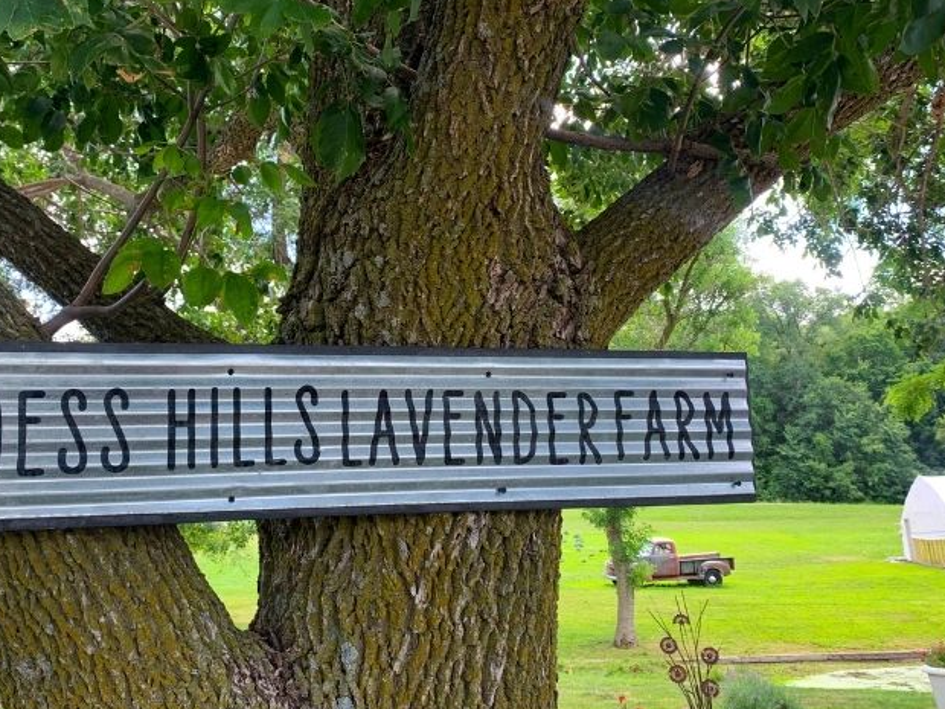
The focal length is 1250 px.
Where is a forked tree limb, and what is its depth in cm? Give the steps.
Location: (683, 215)
Endpoints: (579, 298), (912, 60)
Size in the image = √((912 - 579)² + (298 - 60)²) = 409 px
True size ≈ 81.9 cm
Depth = focal length · true size / size in the image = 1250 · 81.9 / 409 = 250.3 cm
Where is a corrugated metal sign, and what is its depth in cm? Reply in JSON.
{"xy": [302, 433], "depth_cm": 226.3}
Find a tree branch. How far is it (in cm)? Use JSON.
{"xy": [19, 226], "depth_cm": 250.4}
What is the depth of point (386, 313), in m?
2.321
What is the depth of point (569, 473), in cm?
233.4
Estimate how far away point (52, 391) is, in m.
2.205
